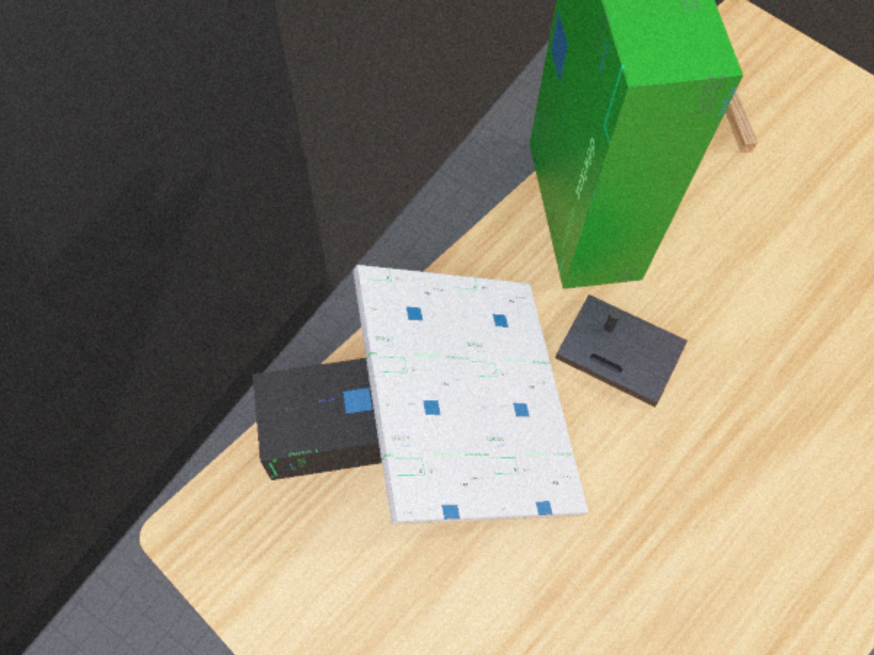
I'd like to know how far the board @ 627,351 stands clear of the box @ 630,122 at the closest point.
Approximately 10mm.
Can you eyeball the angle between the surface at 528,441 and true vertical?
Approximately 64°.
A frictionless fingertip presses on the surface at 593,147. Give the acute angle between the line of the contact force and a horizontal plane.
Approximately 0°.
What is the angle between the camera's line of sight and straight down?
Approximately 27°.
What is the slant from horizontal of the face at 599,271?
Approximately 90°.
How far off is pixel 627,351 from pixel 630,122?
Approximately 169mm.
